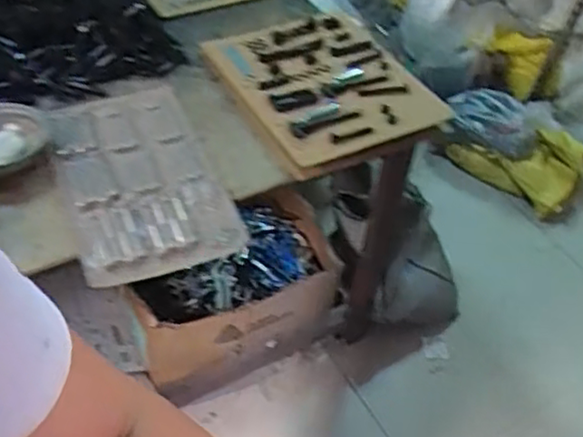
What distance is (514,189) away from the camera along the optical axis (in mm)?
2172

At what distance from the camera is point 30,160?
42.73 inches

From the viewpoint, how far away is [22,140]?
3.599 feet

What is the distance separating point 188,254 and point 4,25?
0.67 m

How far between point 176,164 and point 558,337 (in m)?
1.22

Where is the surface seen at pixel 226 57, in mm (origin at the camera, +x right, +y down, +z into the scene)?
(-125, -308, 1270)

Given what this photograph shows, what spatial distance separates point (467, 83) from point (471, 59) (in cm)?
17.1

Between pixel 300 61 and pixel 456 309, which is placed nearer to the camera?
pixel 300 61

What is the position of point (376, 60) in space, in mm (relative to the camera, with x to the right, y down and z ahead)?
(162, -300, 1252)

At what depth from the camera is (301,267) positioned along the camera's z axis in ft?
5.40

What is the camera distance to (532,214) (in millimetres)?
2131

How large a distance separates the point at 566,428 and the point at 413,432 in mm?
375

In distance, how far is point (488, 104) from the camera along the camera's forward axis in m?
2.10

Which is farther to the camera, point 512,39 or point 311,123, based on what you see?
point 512,39

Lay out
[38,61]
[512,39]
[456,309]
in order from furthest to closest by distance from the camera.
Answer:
1. [512,39]
2. [456,309]
3. [38,61]

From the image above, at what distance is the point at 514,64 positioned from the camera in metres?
2.39

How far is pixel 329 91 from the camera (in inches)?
46.07

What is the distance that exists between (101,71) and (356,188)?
30.77 inches

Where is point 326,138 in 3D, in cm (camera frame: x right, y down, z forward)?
(5.9, -13.3, 109.9)

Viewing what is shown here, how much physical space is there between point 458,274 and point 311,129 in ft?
3.17

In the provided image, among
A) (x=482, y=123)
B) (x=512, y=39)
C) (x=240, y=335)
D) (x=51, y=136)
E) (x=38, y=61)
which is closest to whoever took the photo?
(x=51, y=136)

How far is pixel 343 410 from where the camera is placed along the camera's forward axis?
1.64 m

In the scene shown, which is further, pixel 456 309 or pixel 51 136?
pixel 456 309
